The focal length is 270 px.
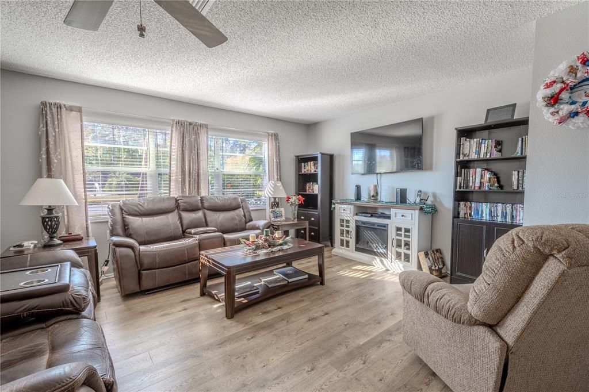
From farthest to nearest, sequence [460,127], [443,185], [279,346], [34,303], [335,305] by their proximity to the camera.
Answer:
[443,185], [460,127], [335,305], [279,346], [34,303]

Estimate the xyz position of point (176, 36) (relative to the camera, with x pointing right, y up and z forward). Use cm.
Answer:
(-101, 138, 228)

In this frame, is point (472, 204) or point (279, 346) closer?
point (279, 346)

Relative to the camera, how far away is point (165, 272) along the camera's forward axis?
118 inches

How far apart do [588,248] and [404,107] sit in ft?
11.6

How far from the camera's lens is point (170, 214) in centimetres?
367

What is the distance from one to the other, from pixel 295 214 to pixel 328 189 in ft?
3.51

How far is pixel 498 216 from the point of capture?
9.66ft

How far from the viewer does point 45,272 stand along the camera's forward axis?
1.54m

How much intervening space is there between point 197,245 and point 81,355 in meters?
2.19

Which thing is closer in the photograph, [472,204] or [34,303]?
[34,303]

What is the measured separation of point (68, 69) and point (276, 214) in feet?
10.6

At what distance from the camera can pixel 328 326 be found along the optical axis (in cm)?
221

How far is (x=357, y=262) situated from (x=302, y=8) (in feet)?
10.9

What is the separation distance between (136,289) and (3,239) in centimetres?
171

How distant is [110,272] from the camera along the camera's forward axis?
11.8 ft

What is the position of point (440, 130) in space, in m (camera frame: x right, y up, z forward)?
(2.04, 0.92, 3.69)

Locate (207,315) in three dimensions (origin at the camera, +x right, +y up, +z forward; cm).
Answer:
(-80, -109, 242)

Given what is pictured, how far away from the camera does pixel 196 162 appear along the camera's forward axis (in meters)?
4.21

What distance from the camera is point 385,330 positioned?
7.10ft

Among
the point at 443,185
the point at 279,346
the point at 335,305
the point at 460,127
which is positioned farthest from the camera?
the point at 443,185

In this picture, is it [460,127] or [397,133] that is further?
[397,133]

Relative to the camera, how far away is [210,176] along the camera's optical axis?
4.55 meters
